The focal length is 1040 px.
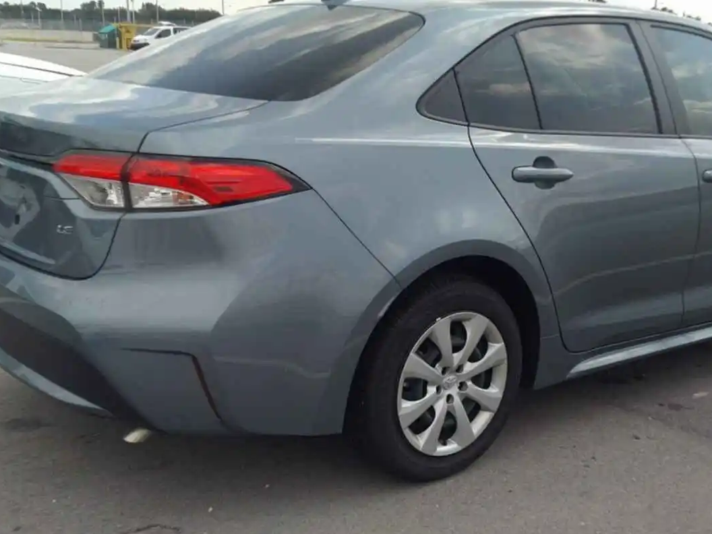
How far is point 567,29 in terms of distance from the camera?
393 centimetres

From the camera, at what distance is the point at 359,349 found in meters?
3.21

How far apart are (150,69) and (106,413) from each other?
1.35m

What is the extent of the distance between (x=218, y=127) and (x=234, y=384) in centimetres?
75

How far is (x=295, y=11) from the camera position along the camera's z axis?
4.08 meters

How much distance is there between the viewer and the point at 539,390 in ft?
14.5

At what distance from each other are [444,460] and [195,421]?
89cm

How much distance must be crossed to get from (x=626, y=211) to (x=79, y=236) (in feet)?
6.42

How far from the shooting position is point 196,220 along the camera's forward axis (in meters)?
2.99

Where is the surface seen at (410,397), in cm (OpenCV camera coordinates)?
(18, 43, 342)

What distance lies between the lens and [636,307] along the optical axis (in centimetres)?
401

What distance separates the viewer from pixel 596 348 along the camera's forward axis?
3939 millimetres

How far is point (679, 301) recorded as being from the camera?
13.7 ft

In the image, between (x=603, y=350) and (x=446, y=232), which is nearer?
(x=446, y=232)

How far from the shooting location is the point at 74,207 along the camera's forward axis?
10.3 feet

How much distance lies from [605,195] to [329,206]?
1.20 m

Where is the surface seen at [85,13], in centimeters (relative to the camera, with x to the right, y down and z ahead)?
(-1658, -1562, 6706)

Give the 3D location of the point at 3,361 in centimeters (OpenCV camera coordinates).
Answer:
(-113, 31, 347)

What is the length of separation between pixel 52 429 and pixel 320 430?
123 cm

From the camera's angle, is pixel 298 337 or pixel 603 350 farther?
pixel 603 350
